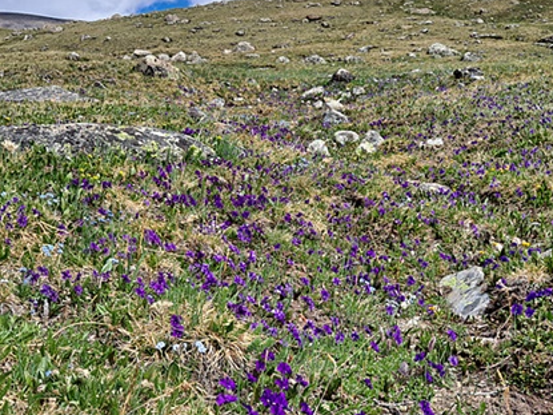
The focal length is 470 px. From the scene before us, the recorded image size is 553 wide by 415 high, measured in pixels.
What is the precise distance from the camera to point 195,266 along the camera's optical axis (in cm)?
566

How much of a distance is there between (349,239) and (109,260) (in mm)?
4525

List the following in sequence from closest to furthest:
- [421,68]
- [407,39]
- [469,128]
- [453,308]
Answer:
1. [453,308]
2. [469,128]
3. [421,68]
4. [407,39]

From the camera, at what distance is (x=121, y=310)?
4.34 meters

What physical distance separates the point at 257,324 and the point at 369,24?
7716 centimetres

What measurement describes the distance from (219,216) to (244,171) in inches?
97.1

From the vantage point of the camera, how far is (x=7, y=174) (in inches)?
271

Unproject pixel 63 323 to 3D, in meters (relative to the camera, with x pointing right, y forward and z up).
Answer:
(-1.91, 4.16, -1.04)

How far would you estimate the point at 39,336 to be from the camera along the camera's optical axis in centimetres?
378

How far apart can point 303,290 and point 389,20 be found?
7908cm

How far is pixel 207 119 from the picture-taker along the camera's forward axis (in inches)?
640

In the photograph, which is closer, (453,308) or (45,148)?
(453,308)

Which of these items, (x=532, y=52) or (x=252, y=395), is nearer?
(x=252, y=395)

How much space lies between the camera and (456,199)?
1024 centimetres

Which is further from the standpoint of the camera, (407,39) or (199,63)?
(407,39)

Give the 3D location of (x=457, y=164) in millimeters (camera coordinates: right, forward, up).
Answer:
(4783, 12767, 1118)

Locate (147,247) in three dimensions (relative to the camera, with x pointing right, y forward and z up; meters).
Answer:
(-1.60, 5.79, -0.50)

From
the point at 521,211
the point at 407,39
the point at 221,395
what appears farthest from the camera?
the point at 407,39

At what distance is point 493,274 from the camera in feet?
22.1

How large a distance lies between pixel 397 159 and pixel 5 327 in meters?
11.5

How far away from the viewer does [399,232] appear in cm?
875

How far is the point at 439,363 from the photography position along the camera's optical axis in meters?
4.97

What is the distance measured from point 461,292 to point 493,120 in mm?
10572
